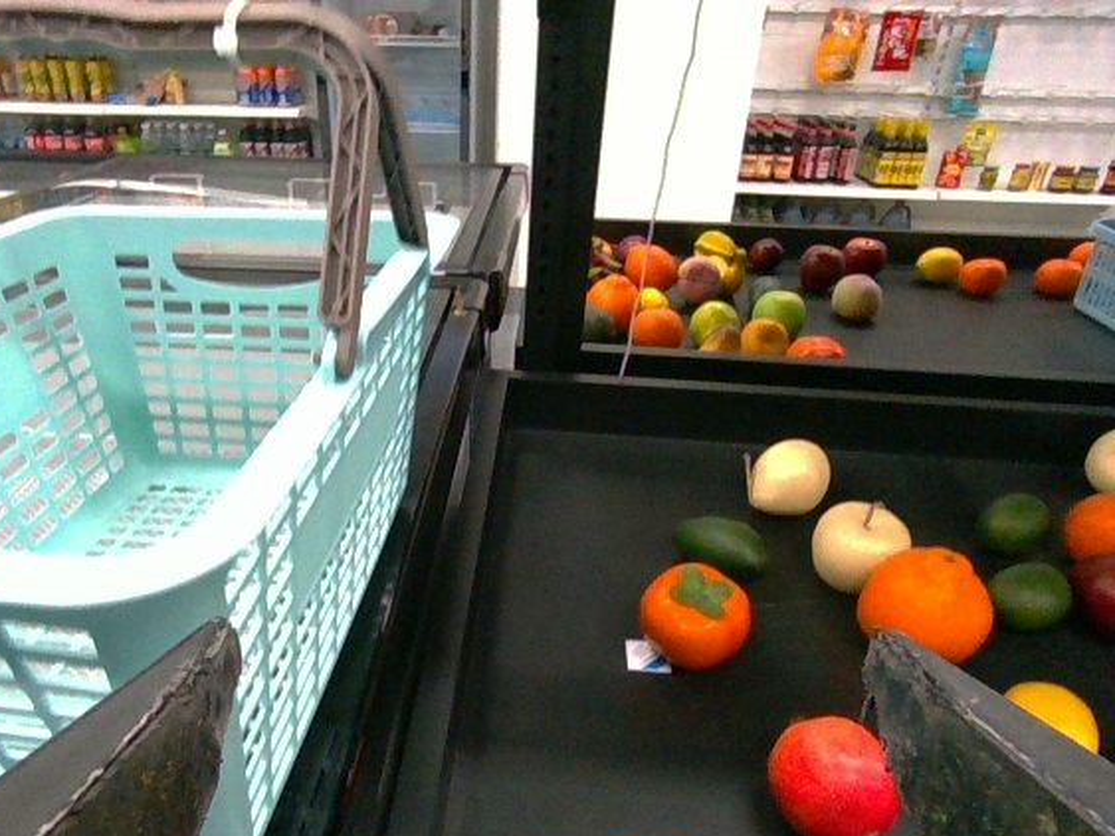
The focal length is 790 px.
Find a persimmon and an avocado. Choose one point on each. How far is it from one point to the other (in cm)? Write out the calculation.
Persimmon: pixel (698, 617), depth ≈ 61.3 cm
Avocado: pixel (719, 545), depth ≈ 71.7 cm
Offset in the image plane ≈ 6.8 cm
Depth offset = 71.7 - 61.3 = 10.4 cm
Distance = sqrt(offset in the image plane^2 + depth offset^2) = sqrt(6.8^2 + 10.4^2) = 12.4 cm
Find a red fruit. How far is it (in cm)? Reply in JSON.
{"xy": [832, 783], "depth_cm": 48.5}
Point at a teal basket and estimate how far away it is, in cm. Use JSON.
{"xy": [107, 456], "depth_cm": 51.8}
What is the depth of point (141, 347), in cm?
52.9
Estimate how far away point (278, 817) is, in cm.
33.0
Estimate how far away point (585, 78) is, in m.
0.812
